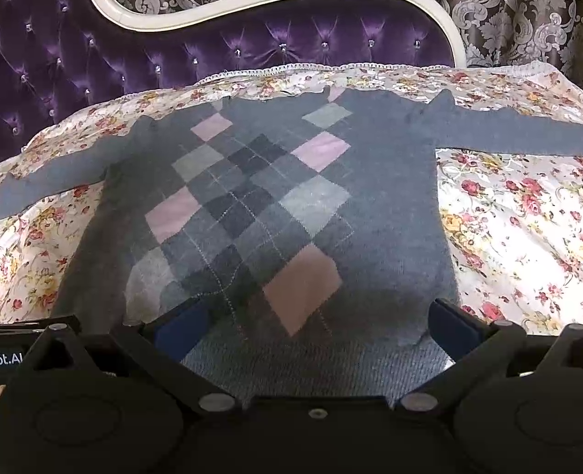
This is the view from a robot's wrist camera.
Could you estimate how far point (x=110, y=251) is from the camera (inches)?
11.5 inches.

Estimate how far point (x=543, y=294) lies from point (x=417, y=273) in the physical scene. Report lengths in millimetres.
142 millimetres.

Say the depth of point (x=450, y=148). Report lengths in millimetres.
357 millimetres.

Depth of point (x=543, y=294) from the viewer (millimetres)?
248 millimetres.

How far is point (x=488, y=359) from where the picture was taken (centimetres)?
6.6 centimetres.

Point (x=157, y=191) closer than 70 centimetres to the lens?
Yep.

